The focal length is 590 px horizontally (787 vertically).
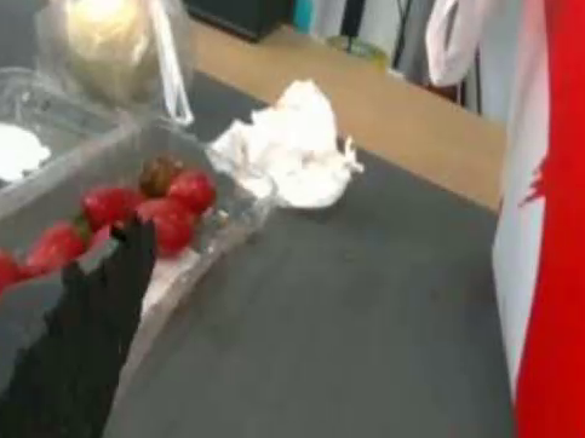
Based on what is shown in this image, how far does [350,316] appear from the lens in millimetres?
363

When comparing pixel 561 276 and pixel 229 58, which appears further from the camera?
pixel 229 58

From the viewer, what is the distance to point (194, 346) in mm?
311

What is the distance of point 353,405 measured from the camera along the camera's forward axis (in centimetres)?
30.9

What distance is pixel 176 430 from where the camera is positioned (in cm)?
27.1

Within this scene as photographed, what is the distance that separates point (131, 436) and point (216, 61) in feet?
1.418

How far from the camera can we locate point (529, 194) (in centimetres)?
25.7

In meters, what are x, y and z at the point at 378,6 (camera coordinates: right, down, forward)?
(0.281, -0.514, 1.879)

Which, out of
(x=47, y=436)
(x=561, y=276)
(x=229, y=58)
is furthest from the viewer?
(x=229, y=58)

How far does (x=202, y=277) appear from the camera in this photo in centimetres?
35.2

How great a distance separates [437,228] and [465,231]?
0.028 metres

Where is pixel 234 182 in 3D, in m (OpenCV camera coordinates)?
(-0.041, -0.020, 0.431)

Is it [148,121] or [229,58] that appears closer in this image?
[148,121]

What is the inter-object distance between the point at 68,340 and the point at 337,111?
55.2 centimetres

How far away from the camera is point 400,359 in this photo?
34.7cm

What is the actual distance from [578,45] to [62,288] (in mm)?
205

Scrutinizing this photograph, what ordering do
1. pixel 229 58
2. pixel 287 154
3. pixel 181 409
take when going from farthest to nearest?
pixel 229 58
pixel 287 154
pixel 181 409

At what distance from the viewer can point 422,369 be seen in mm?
345

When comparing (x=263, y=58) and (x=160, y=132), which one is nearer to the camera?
(x=160, y=132)

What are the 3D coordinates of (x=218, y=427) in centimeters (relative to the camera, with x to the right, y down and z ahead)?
(-3.4, 7.3, 27.7)

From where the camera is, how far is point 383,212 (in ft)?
1.550

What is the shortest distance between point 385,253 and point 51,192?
0.733ft

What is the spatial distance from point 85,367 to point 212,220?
294 millimetres
